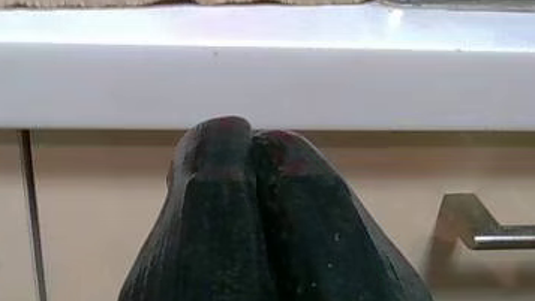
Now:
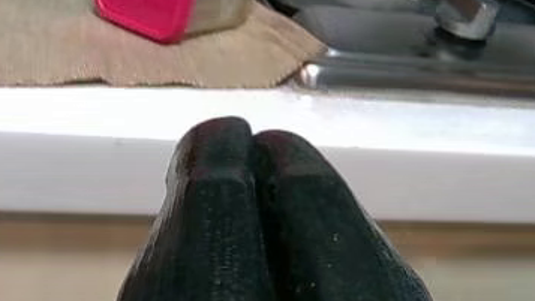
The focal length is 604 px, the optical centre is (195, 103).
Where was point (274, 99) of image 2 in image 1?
[365, 13]
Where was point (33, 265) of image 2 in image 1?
[128, 189]
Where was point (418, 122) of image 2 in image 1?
[521, 28]
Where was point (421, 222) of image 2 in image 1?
[526, 134]
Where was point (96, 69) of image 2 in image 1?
out of view
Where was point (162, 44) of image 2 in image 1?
out of view
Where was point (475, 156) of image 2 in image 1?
out of view
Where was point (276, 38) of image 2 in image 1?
out of view
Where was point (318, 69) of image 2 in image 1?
out of view
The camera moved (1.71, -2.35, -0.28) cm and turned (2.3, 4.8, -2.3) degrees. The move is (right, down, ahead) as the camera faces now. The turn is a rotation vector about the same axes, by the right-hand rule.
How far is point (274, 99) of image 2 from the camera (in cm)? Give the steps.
In image 1: (365, 13)
Lens distortion: small
Without the rotation = (365, 13) rotated by (-2.3, -4.8, 2.3) degrees = (314, 45)
Disparity in y = 45 - 99 = -54 px
Pixels from centre = 45 - 103 = -58 px
Depth = (focal length * move down - pixels from centre * move ahead) / disparity = (604 * (-2.35) - (-58) * (-0.28)) / (-54) = (-1419.4 - 16.24) / (-54) = -1435.64 / (-54) = 26.6 cm
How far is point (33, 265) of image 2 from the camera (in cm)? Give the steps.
In image 1: (128, 189)
Lens distortion: small
Without the rotation = (128, 189) rotated by (-2.3, -4.8, 2.3) degrees = (72, 211)
Disparity in y = 211 - 265 = -54 px
Pixels from centre = 211 - 103 = 108 px
Depth = (focal length * move down - pixels from centre * move ahead) / disparity = (604 * (-2.35) - 108 * (-0.28)) / (-54) = (-1419.4 - (-30.24)) / (-54) = -1389.16 / (-54) = 25.7 cm
